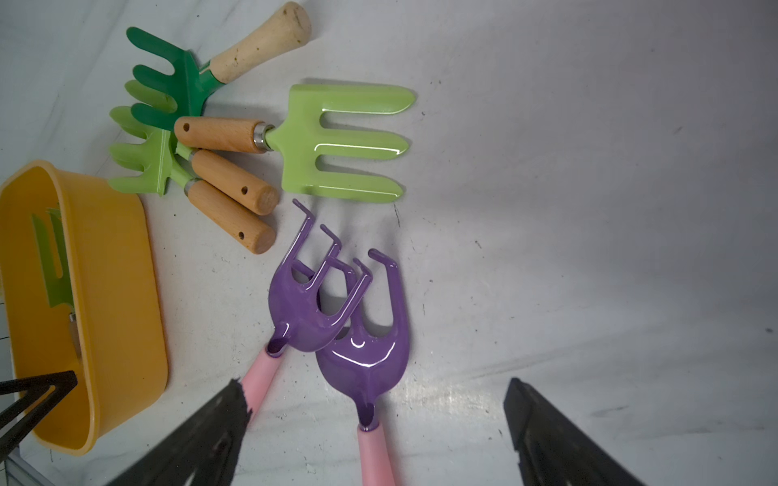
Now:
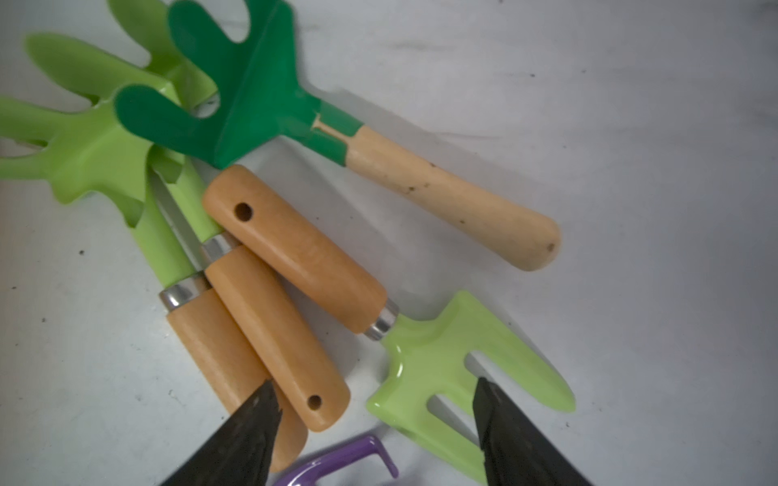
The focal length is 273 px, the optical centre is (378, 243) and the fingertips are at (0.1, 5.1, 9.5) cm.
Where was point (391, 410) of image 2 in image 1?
[294, 181]
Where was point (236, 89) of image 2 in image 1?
[187, 96]
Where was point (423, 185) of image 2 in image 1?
[236, 51]
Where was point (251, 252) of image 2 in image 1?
[204, 150]
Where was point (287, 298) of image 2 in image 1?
[227, 159]
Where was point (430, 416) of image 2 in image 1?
[321, 172]
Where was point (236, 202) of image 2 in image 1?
[183, 124]
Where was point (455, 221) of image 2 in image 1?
[260, 54]
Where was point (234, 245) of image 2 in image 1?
[197, 150]
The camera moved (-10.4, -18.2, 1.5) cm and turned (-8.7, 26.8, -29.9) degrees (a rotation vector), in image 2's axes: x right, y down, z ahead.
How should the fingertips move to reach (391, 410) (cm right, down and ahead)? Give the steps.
In image 1: (294, 181)
Lens distortion: small
Corrected for the turn = (294, 181) rotated by (8.7, -26.8, 29.9) degrees = (189, 25)
Disparity in y = 25 − 410 = -385 px
Pixels from centre = 25 − 243 = -218 px
Depth = (focal length × move down − pixels from centre × move ahead) ÷ disparity = (273 × (-18.2) − (-218) × 1.5) ÷ (-385) = (-4968.6 − (-327)) ÷ (-385) = -4641.6 ÷ (-385) = 12.1 cm
Right of the camera ≈ 0.6 cm
Down from the camera ≈ 7.0 cm
Offset = (right, down, depth) − fingertips = (0.6, 7.0, 12.1) − (0.1, 5.1, 9.5) = (0.5, 1.9, 2.6) cm
If I closed now, would that point be between the fingertips? no
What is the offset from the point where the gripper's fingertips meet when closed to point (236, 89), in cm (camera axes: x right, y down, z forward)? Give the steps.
In image 1: (187, 96)
Lens distortion: small
Corrected for the turn = (187, 96) rotated by (8.7, -26.8, 29.9) degrees = (53, -272)
Disparity in y = -272 − 89 = -361 px
Pixels from centre = -272 − 243 = -515 px
Depth = (focal length × move down − pixels from centre × move ahead) ÷ disparity = (273 × (-18.2) − (-515) × 1.5) ÷ (-361) = (-4968.6 − (-772.5)) ÷ (-361) = -4196.1 ÷ (-361) = 11.6 cm
Right of the camera ≈ -6.0 cm
Down from the camera ≈ -6.1 cm
Offset = (right, down, depth) − fingertips = (-6.0, -6.1, 11.6) − (0.1, 5.1, 9.5) = (-6.1, -11.2, 2.1) cm
If I closed now, would that point be between the fingertips? no
